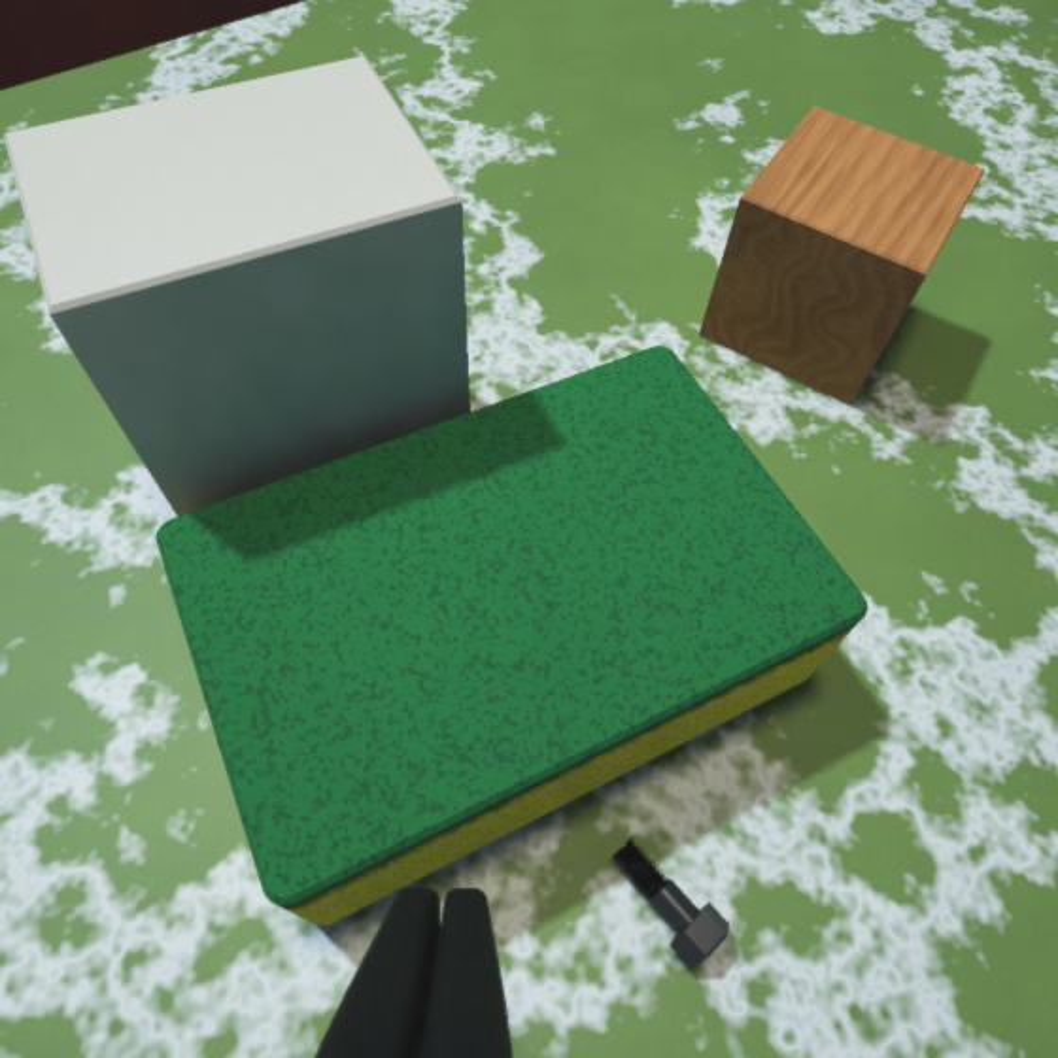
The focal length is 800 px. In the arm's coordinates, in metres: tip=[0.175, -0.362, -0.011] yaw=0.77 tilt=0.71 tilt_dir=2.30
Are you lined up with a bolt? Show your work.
Bolt: at (677, 909)
Going straight down, the gripper lands at: (460, 956)
Error right in the image ~ 0.039 m
Error up in the image ~ 0.007 m
Image right, in the arm's axes = (cos(yaw), sin(yaw)) = (cos(0.77), sin(0.77)) = (0.718, 0.696)
Image up, in the arm's axes = (-sin(yaw), cos(yaw)) = (-0.696, 0.718)
Move = error right * image right + error up * image up = 0.039 * (0.718, 0.696) + 0.007 * (-0.696, 0.718) = (0.023, 0.032) m
New position = tip + move = (0.175, -0.362) + (0.023, 0.032) = (0.198, -0.330) m
Distance to move = sqrt(0.023**2 + 0.032**2) = 0.039 m
Lined up (within 0.02 m)? 0.039 >= 0.02, so no
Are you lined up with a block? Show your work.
Block: at (834, 250)
Going straight down, the gripper lands at: (460, 956)
Error right in the image ~ 0.083 m
Error up in the image ~ 0.143 m
Image right, in the arm's axes = (cos(yaw), sin(yaw)) = (cos(0.77), sin(0.77)) = (0.718, 0.696)
Image up, in the arm's axes = (-sin(yaw), cos(yaw)) = (-0.696, 0.718)
Move = error right * image right + error up * image up = 0.083 * (0.718, 0.696) + 0.143 * (-0.696, 0.718) = (-0.040, 0.160) m
New position = tip + move = (0.175, -0.362) + (-0.040, 0.160) = (0.135, -0.202) m
Distance to move = sqrt((-0.040)**2 + 0.160**2) = 0.165 m
Lined up (within 0.02 m)? 0.165 >= 0.02, so no
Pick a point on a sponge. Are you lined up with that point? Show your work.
Sponge: at (490, 622)
Going straight down, the gripper lands at: (460, 956)
Error right in the image ~ 0.004 m
Error up in the image ~ 0.050 m
Image right, in the arm's axes = (cos(yaw), sin(yaw)) = (cos(0.77), sin(0.77)) = (0.718, 0.696)
Image up, in the arm's axes = (-sin(yaw), cos(yaw)) = (-0.696, 0.718)
Move = error right * image right + error up * image up = 0.004 * (0.718, 0.696) + 0.050 * (-0.696, 0.718) = (-0.032, 0.039) m
New position = tip + move = (0.175, -0.362) + (-0.032, 0.039) = (0.143, -0.323) m
Distance to move = sqrt((-0.032)**2 + 0.039**2) = 0.050 m
Lined up (within 0.02 m)? 0.050 >= 0.02, so no
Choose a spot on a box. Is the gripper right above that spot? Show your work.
Box: at (252, 274)
Going straight down, the gripper lands at: (460, 956)
Error right in the image ~ -0.033 m
Error up in the image ~ 0.089 m
Image right, in the arm's axes = (cos(yaw), sin(yaw)) = (cos(0.77), sin(0.77)) = (0.718, 0.696)
Image up, in the arm's axes = (-sin(yaw), cos(yaw)) = (-0.696, 0.718)
Move = error right * image right + error up * image up = -0.033 * (0.718, 0.696) + 0.089 * (-0.696, 0.718) = (-0.086, 0.041) m
New position = tip + move = (0.175, -0.362) + (-0.086, 0.041) = (0.089, -0.321) m
Distance to move = sqrt((-0.086)**2 + 0.041**2) = 0.095 m
Lined up (within 0.02 m)? 0.095 >= 0.02, so no
